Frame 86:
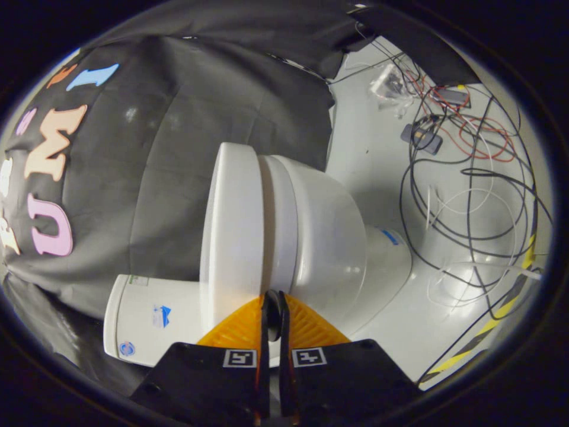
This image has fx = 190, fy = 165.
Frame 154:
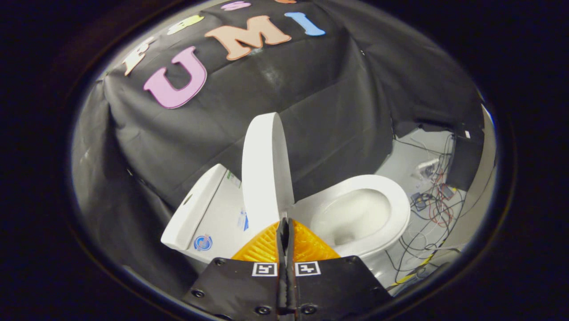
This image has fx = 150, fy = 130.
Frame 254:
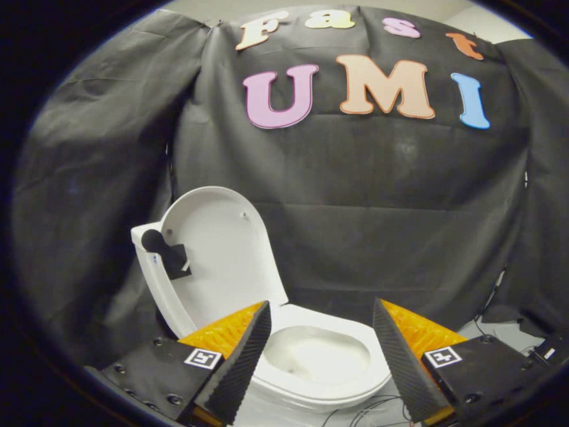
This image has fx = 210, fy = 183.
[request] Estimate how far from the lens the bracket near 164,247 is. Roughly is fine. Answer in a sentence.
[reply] The bracket near 164,247 sits 40 cm from the camera.
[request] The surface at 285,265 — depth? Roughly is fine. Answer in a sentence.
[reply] The range from the camera to the surface at 285,265 is 80 cm.
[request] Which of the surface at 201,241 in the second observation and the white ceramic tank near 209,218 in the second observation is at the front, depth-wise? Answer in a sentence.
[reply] Of the surface at 201,241 in the second observation and the white ceramic tank near 209,218 in the second observation, the one in front from the camera's view is the surface at 201,241 in the second observation.
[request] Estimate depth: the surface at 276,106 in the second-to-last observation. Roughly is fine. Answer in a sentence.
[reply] The surface at 276,106 in the second-to-last observation has a depth from the camera of 59 cm.
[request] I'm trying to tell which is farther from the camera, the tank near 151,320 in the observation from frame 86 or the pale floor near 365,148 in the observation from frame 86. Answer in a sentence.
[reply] Of the tank near 151,320 in the observation from frame 86 and the pale floor near 365,148 in the observation from frame 86, the camera is farther from the pale floor.
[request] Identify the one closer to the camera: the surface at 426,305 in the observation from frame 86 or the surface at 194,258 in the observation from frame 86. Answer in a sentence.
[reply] Between the surface at 426,305 in the observation from frame 86 and the surface at 194,258 in the observation from frame 86, the one that comes first in depth is the surface at 426,305 in the observation from frame 86.
